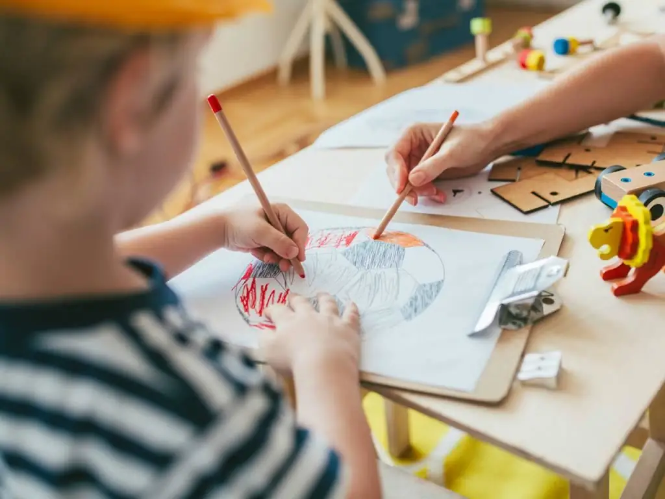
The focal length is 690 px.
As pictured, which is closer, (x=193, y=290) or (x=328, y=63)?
(x=193, y=290)

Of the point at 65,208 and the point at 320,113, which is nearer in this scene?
the point at 65,208

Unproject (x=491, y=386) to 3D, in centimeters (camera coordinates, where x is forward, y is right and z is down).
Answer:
(51, 12, 10)

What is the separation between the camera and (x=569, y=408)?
0.49 metres

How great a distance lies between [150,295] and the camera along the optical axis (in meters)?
0.40

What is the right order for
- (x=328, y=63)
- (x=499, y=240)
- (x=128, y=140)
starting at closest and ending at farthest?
(x=128, y=140) → (x=499, y=240) → (x=328, y=63)

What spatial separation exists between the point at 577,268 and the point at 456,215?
0.16m

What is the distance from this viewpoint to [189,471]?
374mm

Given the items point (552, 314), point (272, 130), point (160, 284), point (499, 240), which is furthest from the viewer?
point (272, 130)

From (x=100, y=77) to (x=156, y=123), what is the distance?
51mm

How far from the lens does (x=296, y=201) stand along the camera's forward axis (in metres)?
0.82

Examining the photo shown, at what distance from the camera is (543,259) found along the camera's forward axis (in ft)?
2.07

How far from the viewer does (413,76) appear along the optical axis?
108 inches

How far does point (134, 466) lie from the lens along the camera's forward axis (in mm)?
366

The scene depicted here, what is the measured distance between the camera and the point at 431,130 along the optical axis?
0.85m

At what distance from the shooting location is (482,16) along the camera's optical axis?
318cm

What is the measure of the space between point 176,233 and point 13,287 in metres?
0.34

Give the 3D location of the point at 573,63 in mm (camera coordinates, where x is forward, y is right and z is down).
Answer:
(1125, 393, -303)

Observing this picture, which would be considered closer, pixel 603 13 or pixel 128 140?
pixel 128 140

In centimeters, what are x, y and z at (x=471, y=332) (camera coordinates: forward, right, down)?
(57, 12, 7)

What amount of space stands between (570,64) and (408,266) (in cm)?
64

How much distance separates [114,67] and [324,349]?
0.96ft

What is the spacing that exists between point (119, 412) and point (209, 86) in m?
2.43
